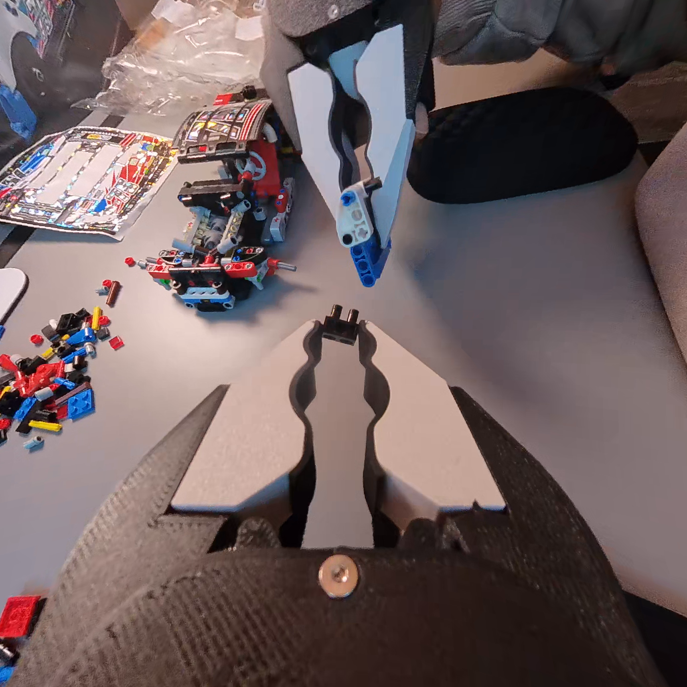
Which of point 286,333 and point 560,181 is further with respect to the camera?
point 560,181

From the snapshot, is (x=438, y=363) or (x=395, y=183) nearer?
(x=395, y=183)

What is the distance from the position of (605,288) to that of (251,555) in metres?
0.261

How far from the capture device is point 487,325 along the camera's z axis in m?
0.216

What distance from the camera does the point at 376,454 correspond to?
0.241ft

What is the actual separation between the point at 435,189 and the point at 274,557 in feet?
0.965

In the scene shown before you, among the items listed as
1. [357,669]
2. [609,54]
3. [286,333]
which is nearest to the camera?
[357,669]

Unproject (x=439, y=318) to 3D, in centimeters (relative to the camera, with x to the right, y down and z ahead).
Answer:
(6.6, -1.7, 22.4)

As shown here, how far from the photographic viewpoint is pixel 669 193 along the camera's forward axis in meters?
0.211

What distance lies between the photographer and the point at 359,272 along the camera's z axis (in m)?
0.169

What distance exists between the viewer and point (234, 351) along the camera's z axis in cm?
23.2

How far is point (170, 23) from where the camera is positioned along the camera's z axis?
45.4 cm

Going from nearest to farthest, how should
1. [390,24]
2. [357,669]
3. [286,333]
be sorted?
1. [357,669]
2. [390,24]
3. [286,333]

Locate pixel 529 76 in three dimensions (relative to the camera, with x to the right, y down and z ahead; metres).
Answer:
(0.203, -0.290, 0.365)

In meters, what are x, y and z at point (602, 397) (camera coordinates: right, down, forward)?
(0.146, 0.031, 0.182)

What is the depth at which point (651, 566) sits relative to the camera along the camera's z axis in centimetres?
14.1

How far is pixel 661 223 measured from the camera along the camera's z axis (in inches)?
8.50

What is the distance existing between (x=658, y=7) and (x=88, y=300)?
0.477 meters

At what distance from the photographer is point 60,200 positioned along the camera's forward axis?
33.8cm

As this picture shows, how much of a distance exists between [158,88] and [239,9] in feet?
0.523

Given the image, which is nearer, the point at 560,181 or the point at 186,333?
the point at 186,333

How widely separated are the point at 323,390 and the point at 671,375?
200 mm

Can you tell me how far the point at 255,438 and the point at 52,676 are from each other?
46 millimetres
